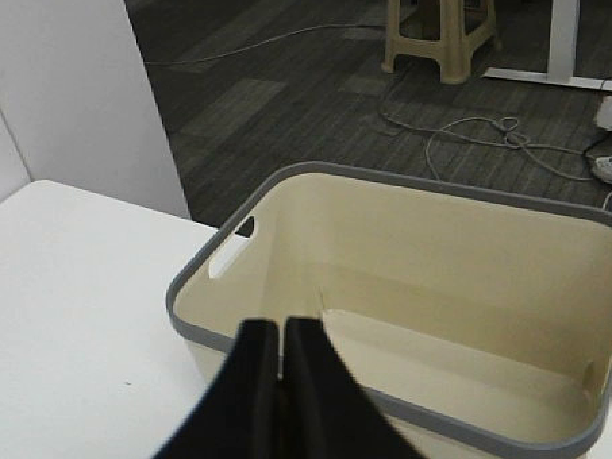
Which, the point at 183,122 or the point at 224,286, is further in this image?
the point at 183,122

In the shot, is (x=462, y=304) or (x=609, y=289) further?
(x=462, y=304)

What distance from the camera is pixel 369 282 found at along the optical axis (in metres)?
0.78

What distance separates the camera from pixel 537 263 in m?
0.65

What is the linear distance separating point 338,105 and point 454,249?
213.7 cm

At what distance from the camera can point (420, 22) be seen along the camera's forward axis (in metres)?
2.89

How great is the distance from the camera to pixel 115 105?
140.1cm

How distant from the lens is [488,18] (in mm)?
2792

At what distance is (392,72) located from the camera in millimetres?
2900

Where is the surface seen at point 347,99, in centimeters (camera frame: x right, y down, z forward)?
(17.6, -54.8, 278.4)

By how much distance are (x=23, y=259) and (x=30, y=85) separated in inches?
14.12

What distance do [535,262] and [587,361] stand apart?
11.7 centimetres

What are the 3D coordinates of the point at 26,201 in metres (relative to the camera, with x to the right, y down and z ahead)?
(-0.489, -0.048, 1.150)

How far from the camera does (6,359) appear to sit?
85.8 cm

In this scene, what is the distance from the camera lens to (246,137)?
2.67m

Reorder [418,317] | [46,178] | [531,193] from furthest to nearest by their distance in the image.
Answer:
[531,193]
[46,178]
[418,317]

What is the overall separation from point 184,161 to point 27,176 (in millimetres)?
1394

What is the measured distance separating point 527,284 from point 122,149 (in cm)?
102.4

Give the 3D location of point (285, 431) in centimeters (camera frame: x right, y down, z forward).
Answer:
(-0.3, 3.1, 10.6)

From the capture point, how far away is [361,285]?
0.79 metres

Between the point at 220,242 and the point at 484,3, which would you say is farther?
the point at 484,3

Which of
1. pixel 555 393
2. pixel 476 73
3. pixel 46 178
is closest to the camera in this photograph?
pixel 555 393

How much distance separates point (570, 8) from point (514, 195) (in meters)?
2.04
